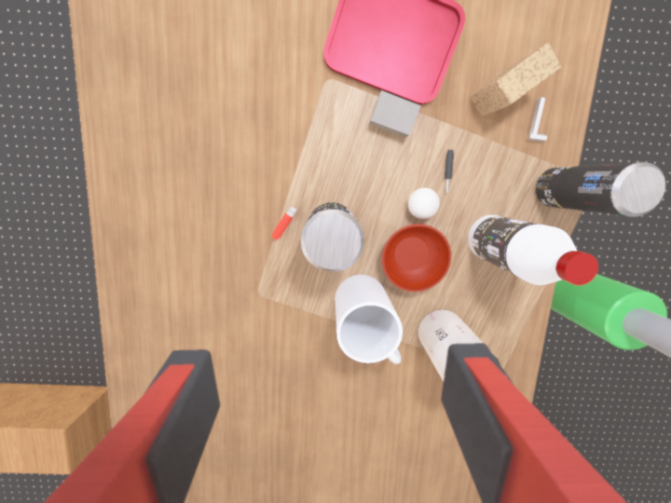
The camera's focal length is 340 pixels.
### Guess how far the bowl at 417,257 is from the lens. Give it in centimeters. Answer in a sentence.
The distance from the camera to the bowl at 417,257 comes out to 47.1 cm.

### What distance is the can at 332,237 from the camera at, in centimeters? Answer in a sentence.
Relative to the camera, the can at 332,237 sits at a depth of 34.3 cm.

### Does the bottle at 531,251 or the ball at 423,203 sit farther from the camera? Answer in a sentence.
Checking the bottle at 531,251 against the ball at 423,203, the farther from the camera turns out to be the ball.

### Say how far the mug at 368,322 is from the bottle at 531,251. Give it in centimeters. Answer in a sentence.
A straight line from the mug at 368,322 to the bottle at 531,251 would be 23.3 cm long.

### How much distance separates the camera from the plug at 283,224, in centimeters? Answer in a sentence.
The z-distance from the camera to the plug at 283,224 is 45.0 cm.

### Which is closer to the camera if you compare the mug at 368,322 and the block at 394,115? Answer in a sentence.
Measured from the camera, the closer of the mug at 368,322 and the block at 394,115 is the block.

### Depth to point 527,206, please. Give it in centimeters. Answer in a sentence.
Relative to the camera, point 527,206 sits at a depth of 46.3 cm.

